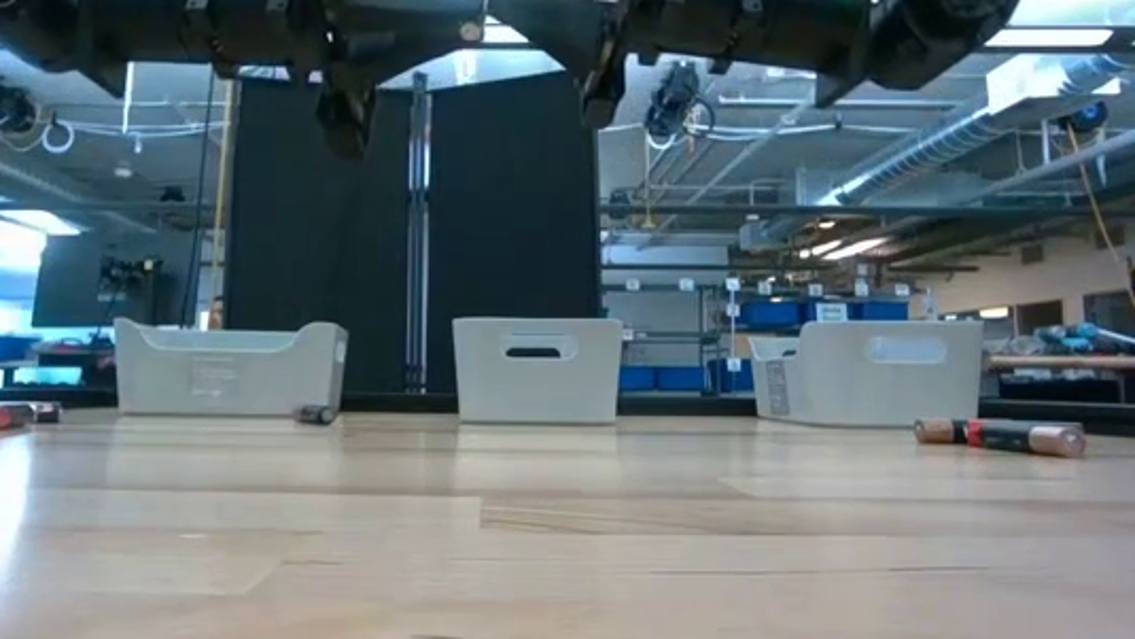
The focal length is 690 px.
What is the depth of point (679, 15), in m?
0.37
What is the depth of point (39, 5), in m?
0.36
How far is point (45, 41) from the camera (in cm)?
37.9
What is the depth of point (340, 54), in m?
0.39
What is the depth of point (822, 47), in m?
0.38
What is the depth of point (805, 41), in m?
0.38
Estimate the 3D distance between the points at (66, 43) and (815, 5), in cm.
39.8
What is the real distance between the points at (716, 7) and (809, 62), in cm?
6.9
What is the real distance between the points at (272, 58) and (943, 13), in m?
0.35
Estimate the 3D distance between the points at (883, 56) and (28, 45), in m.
0.48
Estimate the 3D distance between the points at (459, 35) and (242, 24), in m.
0.11
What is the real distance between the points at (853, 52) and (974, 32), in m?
0.06
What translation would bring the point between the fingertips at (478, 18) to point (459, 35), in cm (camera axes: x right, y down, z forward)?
-1.0, 0.9, 0.1
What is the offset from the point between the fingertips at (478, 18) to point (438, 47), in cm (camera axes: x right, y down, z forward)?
-2.2, 1.5, 0.2
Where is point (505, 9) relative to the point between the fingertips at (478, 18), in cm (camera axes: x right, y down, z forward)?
1.6, -1.3, 1.9
